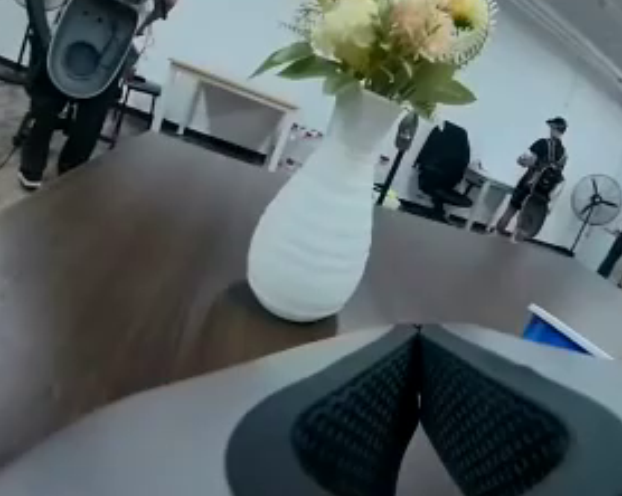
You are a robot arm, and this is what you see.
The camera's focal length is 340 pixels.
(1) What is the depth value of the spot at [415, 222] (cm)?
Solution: approximately 68 centimetres
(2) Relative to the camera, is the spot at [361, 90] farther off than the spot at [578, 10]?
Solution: no
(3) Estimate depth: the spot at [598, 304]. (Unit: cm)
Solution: approximately 54 centimetres
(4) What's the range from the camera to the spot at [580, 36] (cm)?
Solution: approximately 232 centimetres
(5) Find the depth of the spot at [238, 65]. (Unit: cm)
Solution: approximately 282 centimetres
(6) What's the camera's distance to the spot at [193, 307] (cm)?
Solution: approximately 28 centimetres
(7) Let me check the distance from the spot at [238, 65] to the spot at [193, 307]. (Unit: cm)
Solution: approximately 310 centimetres
